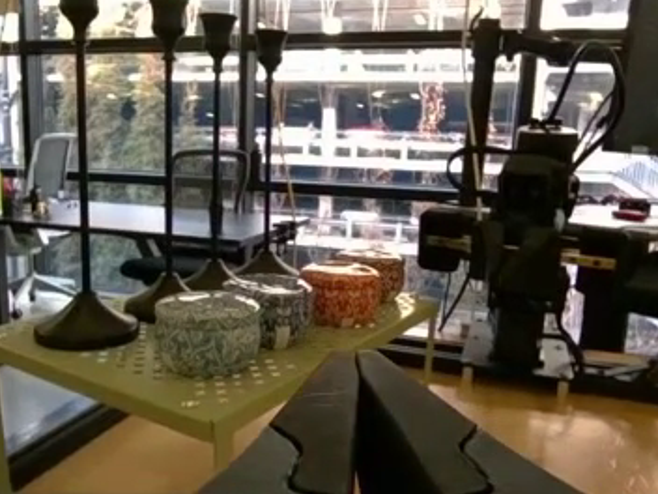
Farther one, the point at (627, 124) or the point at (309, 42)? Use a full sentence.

Of the two, the point at (627, 124) and the point at (309, 42), the farther is the point at (309, 42).

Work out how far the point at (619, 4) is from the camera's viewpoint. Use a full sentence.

The camera depth at the point at (619, 4) is 297.3 cm.

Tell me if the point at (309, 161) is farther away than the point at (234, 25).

Yes

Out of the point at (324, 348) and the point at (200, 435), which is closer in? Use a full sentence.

Between the point at (324, 348) and the point at (200, 435), the one that comes first in depth is the point at (200, 435).

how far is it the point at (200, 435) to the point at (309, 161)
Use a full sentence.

From the point at (200, 435) to the point at (309, 161) it is 327.8 cm.

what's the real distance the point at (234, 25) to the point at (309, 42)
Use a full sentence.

The distance from the point at (234, 25) to the point at (309, 42) is 303.6 cm.

